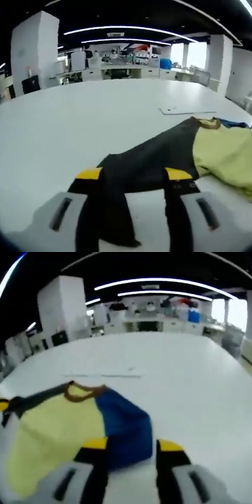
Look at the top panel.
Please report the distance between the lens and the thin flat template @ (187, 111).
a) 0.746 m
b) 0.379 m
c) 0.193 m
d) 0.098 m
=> b) 0.379 m
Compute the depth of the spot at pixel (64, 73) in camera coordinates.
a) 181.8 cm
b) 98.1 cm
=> a) 181.8 cm
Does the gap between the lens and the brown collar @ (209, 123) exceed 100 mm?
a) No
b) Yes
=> b) Yes
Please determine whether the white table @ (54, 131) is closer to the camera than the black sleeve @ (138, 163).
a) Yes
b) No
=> b) No
